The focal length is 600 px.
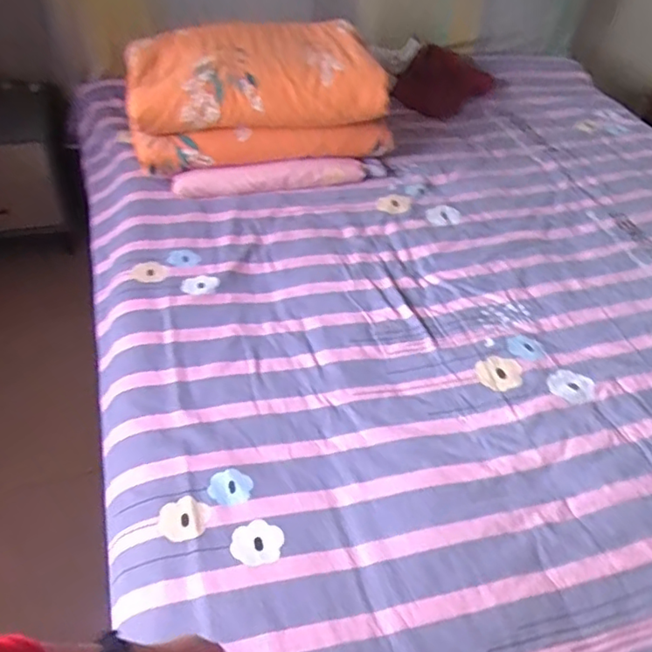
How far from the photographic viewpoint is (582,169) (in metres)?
1.594

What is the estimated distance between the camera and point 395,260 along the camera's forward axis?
1324 millimetres

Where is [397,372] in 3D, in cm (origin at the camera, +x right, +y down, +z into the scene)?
(13.2, 8.7, 111.4)

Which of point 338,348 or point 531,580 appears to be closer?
point 531,580

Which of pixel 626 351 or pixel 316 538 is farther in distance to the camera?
pixel 626 351

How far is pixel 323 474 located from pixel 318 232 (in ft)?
2.091

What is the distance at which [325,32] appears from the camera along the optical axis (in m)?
1.486

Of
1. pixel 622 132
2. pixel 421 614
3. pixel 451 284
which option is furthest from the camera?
pixel 622 132

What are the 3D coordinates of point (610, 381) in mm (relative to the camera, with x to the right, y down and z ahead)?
(520, 102, 1097)

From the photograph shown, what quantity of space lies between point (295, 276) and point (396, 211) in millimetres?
317

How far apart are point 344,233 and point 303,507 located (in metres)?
0.686

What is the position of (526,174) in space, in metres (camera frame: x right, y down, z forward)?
(0.526, -0.397, 1.572)

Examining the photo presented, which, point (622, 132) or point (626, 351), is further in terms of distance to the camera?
point (622, 132)

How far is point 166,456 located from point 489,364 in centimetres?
59.9

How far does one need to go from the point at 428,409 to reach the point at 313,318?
297 millimetres

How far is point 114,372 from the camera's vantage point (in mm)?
1120

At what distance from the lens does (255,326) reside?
1.159 metres

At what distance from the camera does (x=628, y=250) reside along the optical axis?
4.504 feet

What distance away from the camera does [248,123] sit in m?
1.325

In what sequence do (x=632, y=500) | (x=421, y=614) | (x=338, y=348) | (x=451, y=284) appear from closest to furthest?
(x=421, y=614) → (x=632, y=500) → (x=338, y=348) → (x=451, y=284)

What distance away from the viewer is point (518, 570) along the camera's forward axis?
852 millimetres

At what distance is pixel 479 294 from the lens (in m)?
1.254

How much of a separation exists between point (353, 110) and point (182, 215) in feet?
1.515
